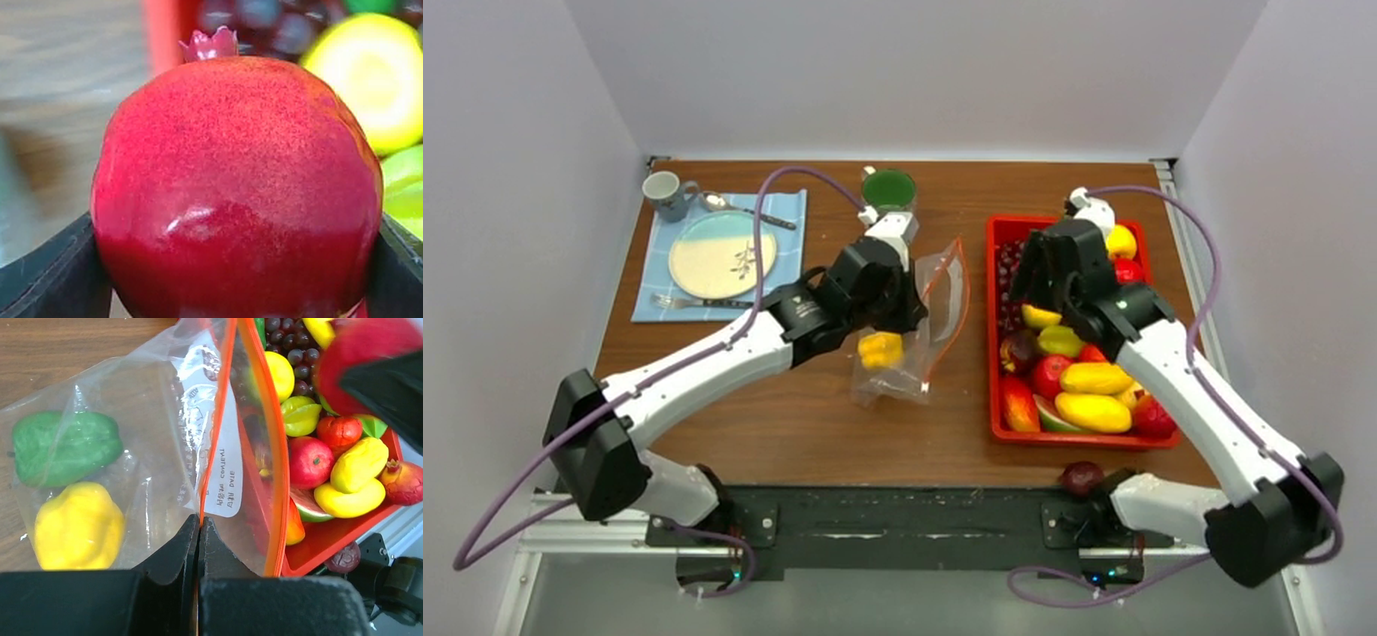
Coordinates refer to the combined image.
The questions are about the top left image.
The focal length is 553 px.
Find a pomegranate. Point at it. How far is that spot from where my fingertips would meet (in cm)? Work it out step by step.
Where the fingertips would meet: pixel (239, 222), depth ≈ 14.9 cm
Pomegranate: pixel (234, 203), depth ≈ 10.8 cm
Ahead = object depth − fingertip depth = 10.8 − 14.9 = -4.1 cm
Right of the fingertips ≈ -0.1 cm
Down from the fingertips ≈ -0.9 cm
Distance = √(ahead² + right² + down²) = √((-4.1)² + (-0.1)² + (-0.9)²) = 4.2 cm
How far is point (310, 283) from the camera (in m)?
0.113
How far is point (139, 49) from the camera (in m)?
0.353
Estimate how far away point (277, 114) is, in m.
0.116
